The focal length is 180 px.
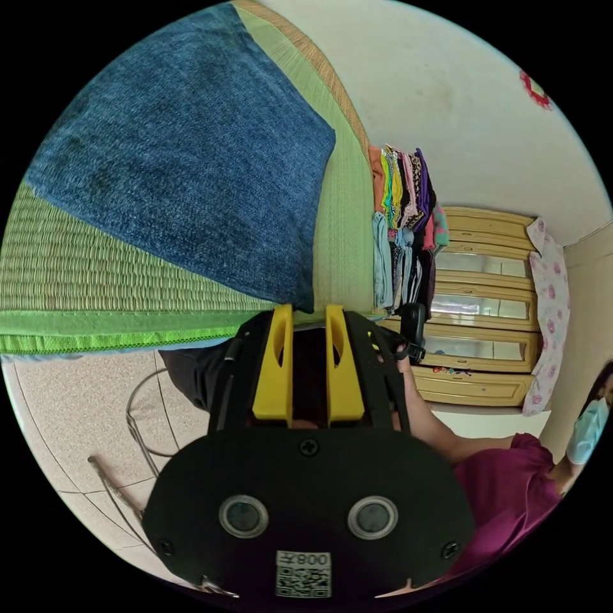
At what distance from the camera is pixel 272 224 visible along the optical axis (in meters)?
0.293

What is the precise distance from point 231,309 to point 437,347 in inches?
124.08

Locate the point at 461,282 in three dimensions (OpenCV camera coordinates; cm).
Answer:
(236.1, -46.5, 216.4)

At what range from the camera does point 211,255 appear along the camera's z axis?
0.676ft

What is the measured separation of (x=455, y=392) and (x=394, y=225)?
107.83 inches

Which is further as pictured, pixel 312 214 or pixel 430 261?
pixel 430 261

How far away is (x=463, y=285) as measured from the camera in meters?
2.148

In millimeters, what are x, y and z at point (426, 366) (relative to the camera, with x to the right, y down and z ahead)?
(1919, 875, 2476)

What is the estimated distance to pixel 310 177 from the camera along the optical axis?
0.369m

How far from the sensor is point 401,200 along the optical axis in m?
1.222

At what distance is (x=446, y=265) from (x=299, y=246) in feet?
9.596

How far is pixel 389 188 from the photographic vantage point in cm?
123.0

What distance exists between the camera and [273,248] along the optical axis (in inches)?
11.82

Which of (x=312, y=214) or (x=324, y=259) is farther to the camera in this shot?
(x=324, y=259)

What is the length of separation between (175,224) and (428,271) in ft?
6.813

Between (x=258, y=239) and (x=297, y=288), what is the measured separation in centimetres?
13.0

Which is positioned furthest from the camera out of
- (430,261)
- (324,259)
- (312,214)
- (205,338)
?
(430,261)

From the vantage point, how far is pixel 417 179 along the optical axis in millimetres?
1101

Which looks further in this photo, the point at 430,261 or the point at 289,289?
the point at 430,261

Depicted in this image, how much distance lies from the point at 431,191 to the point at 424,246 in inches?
27.22

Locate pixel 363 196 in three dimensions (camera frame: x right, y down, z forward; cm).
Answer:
(35.6, -74.9, 99.1)

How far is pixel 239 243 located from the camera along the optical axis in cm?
24.3

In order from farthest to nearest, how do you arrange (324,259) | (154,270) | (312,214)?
(324,259)
(312,214)
(154,270)
